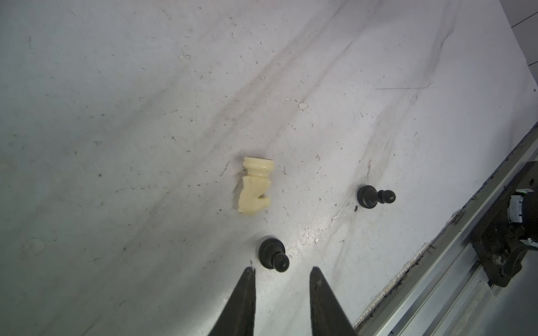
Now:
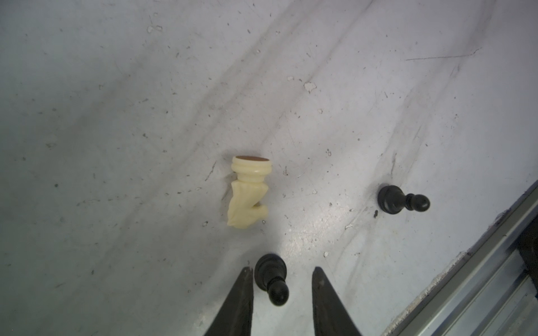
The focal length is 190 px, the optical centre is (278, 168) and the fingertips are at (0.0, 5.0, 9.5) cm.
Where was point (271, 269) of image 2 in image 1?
[273, 248]
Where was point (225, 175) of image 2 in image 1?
[236, 172]
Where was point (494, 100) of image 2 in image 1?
[445, 123]
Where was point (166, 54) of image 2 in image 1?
[193, 76]
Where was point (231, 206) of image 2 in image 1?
[242, 196]
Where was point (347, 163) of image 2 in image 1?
[333, 166]
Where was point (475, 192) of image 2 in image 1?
[434, 194]
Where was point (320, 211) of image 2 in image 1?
[311, 204]
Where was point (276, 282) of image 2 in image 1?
[278, 254]
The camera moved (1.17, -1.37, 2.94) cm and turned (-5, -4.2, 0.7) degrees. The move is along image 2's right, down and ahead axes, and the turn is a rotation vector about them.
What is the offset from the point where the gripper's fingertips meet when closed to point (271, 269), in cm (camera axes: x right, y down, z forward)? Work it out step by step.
Same point in image 1: (273, 248)
Lens distortion: small
Corrected for the turn = (273, 248) rotated by (5, 4.2, -0.7) degrees = (288, 229)
Shift in y = 229 - 269 = -40 px
Pixels from centre = 229 - 168 = 61 px
Depth = (focal length * move down - pixels from centre * move ahead) / shift = (190 * (-1.37) - 61 * 2.94) / (-40) = (-260.3 - 179.34) / (-40) = -439.64 / (-40) = 11.0 cm
Right of the camera: about -0.4 cm
Down from the camera: about 5.5 cm
Offset = (right, down, depth) - fingertips = (-0.4, 5.5, 11.0) - (0.0, 5.0, 9.5) = (-0.4, 0.5, 1.5) cm
Would the fingertips close on that exact spot? maybe
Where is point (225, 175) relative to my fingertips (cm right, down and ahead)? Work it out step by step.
Same point in image 1: (236, 172)
Lens distortion: small
Corrected for the turn = (236, 172) rotated by (5, 4.2, -0.7) degrees = (250, 156)
Shift in x = 250 - 225 = 25 px
Pixels from centre = 250 - 278 = -28 px
Depth = (focal length * move right - pixels from centre * move ahead) / shift = (190 * 1.17 - (-28) * 2.94) / 25 = (222.3 - (-82.32)) / 25 = 304.62 / 25 = 12.2 cm
Right of the camera = (x - centre x) * depth / focal length = (225 - 278) * 12.2 / 190 = -3.4 cm
Down from the camera = (y - centre y) * depth / focal length = (175 - 168) * 12.2 / 190 = 0.4 cm
Offset = (right, down, depth) - fingertips = (-3.4, 0.4, 12.2) - (0.0, 5.0, 9.5) = (-3.4, -4.6, 2.7) cm
Would the fingertips close on that exact spot? no
